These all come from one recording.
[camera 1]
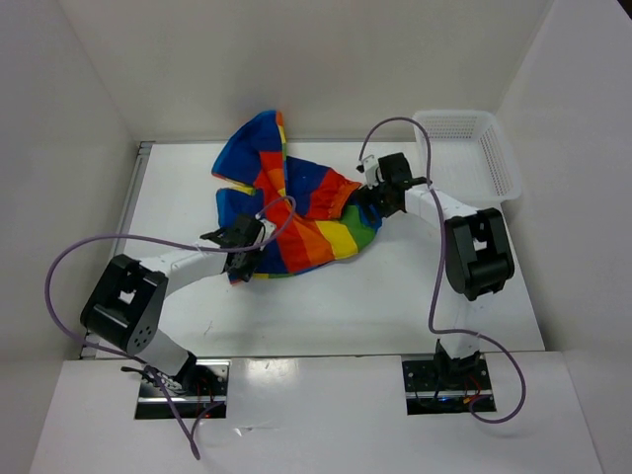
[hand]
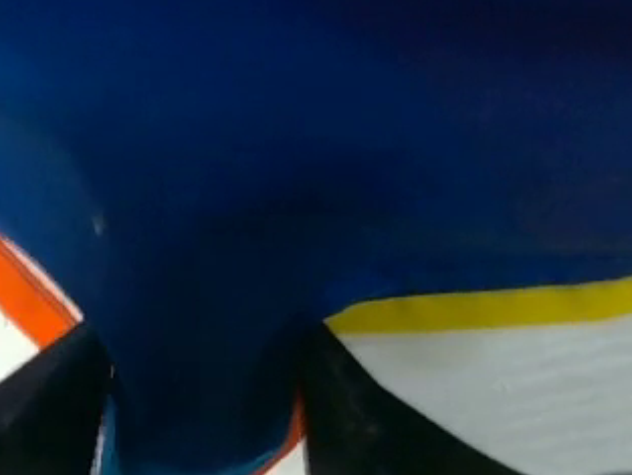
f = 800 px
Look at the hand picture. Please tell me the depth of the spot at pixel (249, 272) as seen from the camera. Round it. Seen from the camera, the spot at pixel (249, 272) lies at a depth of 0.13 m.
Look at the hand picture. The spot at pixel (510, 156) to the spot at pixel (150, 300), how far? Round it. A straight line from the spot at pixel (510, 156) to the spot at pixel (150, 300) would be 0.06 m long.
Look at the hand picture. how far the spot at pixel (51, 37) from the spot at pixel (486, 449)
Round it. Between the spot at pixel (51, 37) and the spot at pixel (486, 449), the distance is 0.11 m.
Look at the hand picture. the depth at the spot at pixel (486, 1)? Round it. The z-distance from the camera to the spot at pixel (486, 1) is 0.11 m.
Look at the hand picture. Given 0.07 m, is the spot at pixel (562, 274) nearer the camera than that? No
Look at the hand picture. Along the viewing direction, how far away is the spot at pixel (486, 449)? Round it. The camera is separated from the spot at pixel (486, 449) by 0.16 m.
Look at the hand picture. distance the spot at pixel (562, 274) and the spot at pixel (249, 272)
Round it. The vector from the spot at pixel (562, 274) to the spot at pixel (249, 272) has a length of 0.05 m.
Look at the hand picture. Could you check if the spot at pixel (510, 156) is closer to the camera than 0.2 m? Yes
